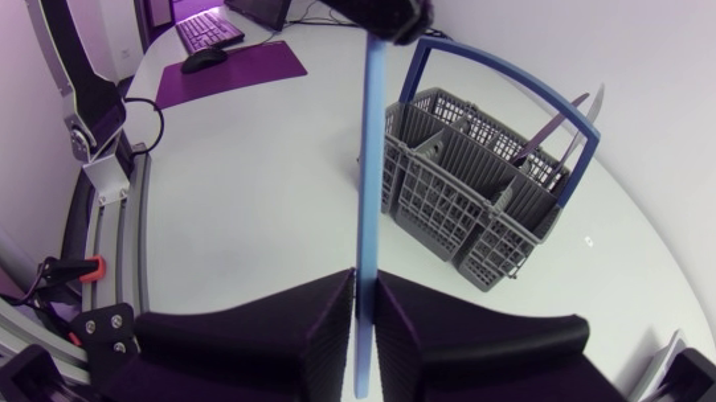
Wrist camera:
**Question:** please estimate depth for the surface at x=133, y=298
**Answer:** 23.7 cm.

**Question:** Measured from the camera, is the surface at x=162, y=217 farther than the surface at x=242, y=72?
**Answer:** No.

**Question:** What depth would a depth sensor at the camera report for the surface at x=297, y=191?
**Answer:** 40.2 cm.

